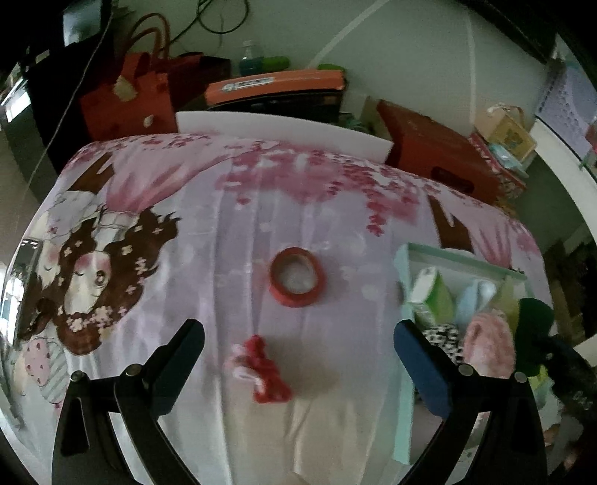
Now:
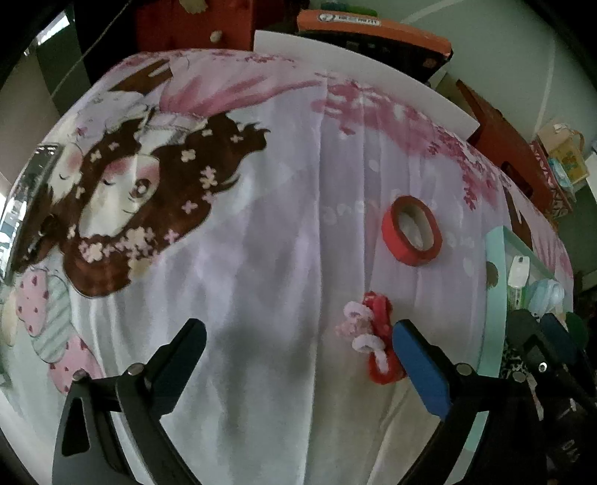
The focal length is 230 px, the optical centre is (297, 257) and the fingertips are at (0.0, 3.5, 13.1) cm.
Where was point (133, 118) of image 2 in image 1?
[89, 218]
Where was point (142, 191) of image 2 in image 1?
[101, 280]
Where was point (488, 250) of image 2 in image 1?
[398, 269]
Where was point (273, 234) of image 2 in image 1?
[182, 301]
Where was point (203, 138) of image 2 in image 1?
[136, 233]
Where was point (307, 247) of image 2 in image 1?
[205, 307]
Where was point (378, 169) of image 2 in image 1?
[268, 229]
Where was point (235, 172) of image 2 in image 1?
[157, 259]
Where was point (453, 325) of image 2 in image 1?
[351, 348]
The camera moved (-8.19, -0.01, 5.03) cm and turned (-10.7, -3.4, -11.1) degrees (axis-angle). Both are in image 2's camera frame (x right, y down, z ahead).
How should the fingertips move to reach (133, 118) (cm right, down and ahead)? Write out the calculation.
In image 1: (89, 218)
Lens distortion: too large to triangulate
Depth by eye ≈ 16.1 cm
Right of the camera ≈ -17.2 cm
Down from the camera ≈ -14.6 cm
Offset = (right, down, depth) − fingertips = (-17.2, -14.6, 16.1) − (0.0, 3.5, 13.1) = (-17.2, -18.1, 3.0) cm
Would closing now pinch that exact spot? no
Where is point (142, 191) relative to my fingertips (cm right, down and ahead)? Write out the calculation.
In image 1: (101, 280)
Lens distortion: too large to triangulate
Depth by eye ≈ 14.1 cm
Right of the camera ≈ -11.8 cm
Down from the camera ≈ -5.0 cm
Offset = (right, down, depth) − fingertips = (-11.8, -5.0, 14.1) − (0.0, 3.5, 13.1) = (-11.8, -8.5, 1.0) cm
Would closing now pinch that exact spot? no
